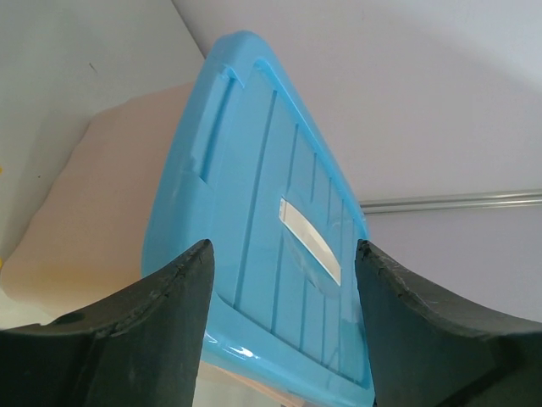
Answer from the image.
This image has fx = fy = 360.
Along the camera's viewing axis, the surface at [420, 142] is 27.7 inches out.
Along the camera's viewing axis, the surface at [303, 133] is 13.3 inches out.
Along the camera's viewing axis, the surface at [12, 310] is 9.7 inches out.
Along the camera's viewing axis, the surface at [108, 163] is 10.1 inches out.
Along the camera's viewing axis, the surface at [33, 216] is 10.3 inches out.
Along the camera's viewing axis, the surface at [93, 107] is 12.8 inches out.
